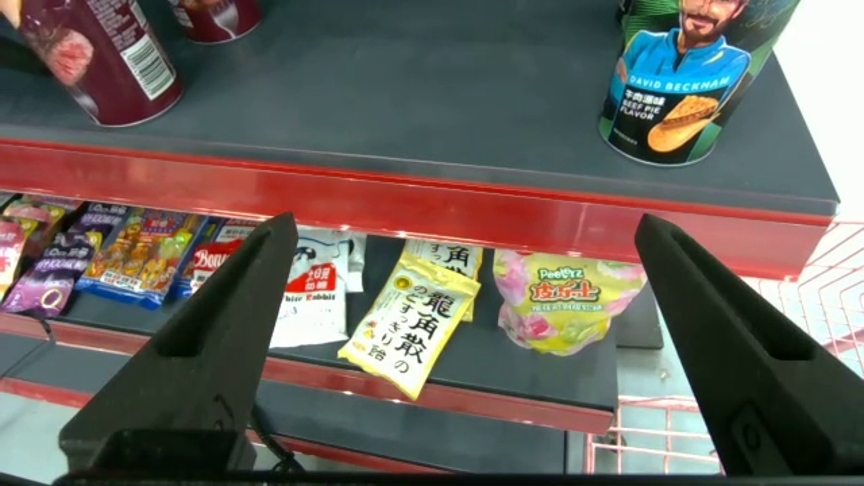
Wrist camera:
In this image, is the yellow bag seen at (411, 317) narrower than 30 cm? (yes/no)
Yes.

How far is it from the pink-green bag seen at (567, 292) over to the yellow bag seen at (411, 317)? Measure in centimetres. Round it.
24 cm.

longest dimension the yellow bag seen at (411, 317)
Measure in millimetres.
187 mm.

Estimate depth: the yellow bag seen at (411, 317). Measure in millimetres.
660 mm.

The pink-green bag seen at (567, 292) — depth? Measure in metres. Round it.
0.53 m.

